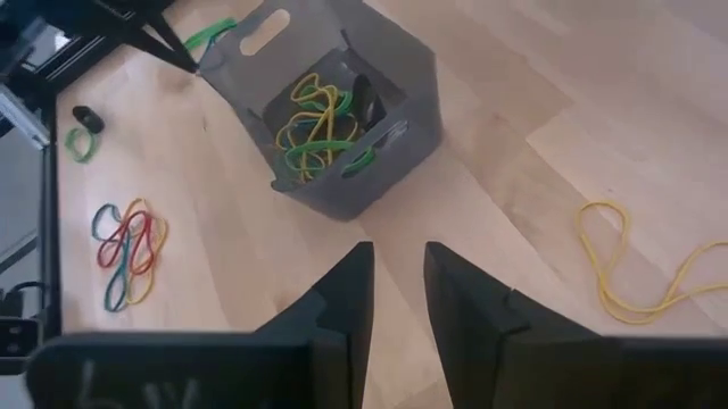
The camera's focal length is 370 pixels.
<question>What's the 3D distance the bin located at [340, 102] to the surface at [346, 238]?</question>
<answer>119 mm</answer>
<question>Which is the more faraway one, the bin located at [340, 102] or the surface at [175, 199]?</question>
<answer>the surface at [175, 199]</answer>
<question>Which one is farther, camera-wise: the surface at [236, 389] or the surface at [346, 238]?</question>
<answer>the surface at [346, 238]</answer>
